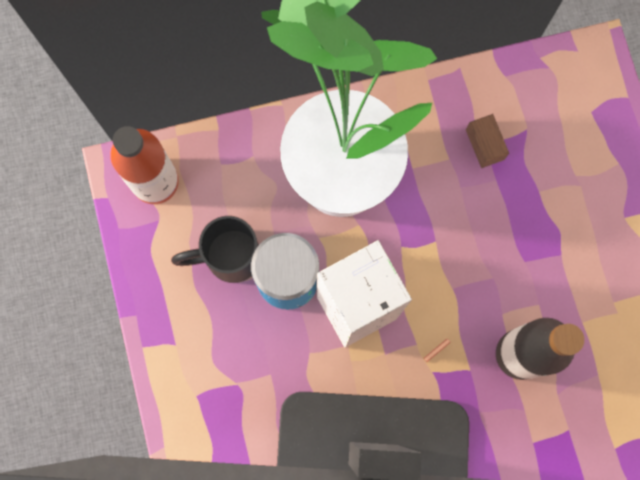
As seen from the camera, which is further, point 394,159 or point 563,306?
point 563,306

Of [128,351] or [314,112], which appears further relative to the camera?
[128,351]

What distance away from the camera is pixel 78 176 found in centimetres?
209.2

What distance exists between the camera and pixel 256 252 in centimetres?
110.1

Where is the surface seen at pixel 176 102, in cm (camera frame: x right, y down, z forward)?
(-21.3, -20.4, 149.4)

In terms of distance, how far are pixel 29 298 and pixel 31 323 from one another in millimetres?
51

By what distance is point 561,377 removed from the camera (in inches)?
46.69

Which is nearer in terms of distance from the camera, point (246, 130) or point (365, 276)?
point (365, 276)

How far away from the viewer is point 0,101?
83.44 inches

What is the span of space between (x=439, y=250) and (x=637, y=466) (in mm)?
339

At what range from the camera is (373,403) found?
1170 millimetres

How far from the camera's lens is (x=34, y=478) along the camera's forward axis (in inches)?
27.35

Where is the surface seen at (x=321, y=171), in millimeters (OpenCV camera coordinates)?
(2, -75, 1099)

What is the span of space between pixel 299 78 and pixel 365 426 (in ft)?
1.94

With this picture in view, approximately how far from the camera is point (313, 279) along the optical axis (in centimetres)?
109.5

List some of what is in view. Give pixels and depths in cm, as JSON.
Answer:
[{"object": "box", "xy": [361, 293], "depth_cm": 99.5}, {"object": "block", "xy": [487, 141], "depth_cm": 119.9}]

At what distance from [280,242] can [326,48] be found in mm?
301

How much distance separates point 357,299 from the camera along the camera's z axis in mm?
994
